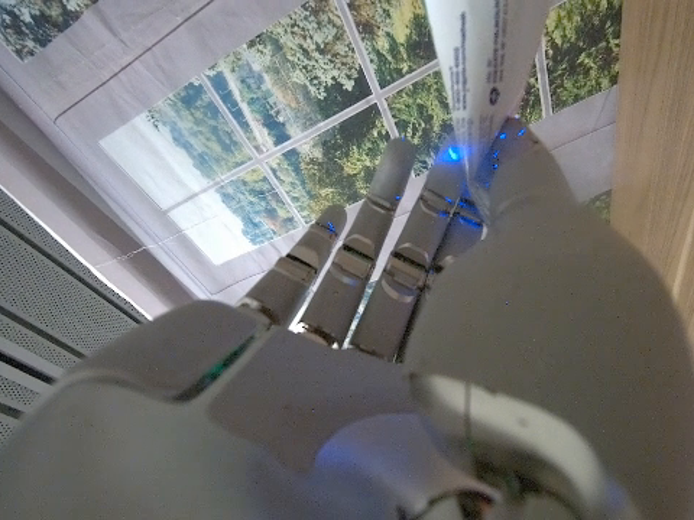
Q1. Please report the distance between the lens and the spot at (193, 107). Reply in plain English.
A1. Around 47.3 cm.

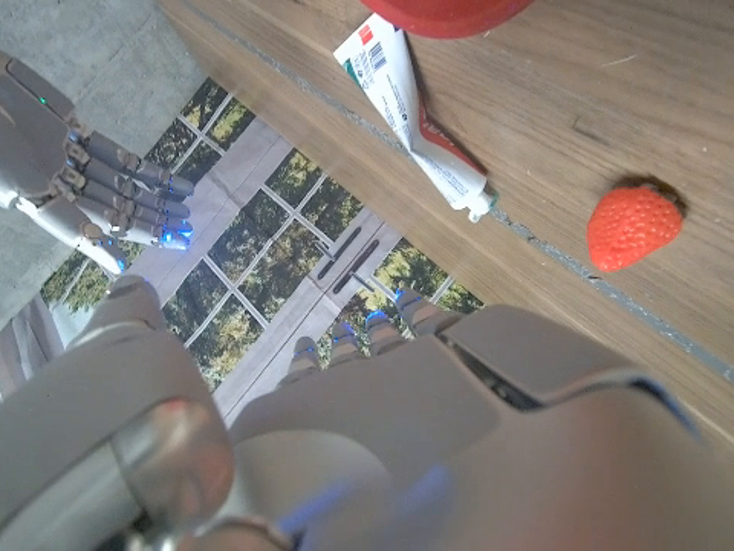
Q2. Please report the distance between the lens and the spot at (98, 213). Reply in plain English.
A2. Around 24.8 cm.

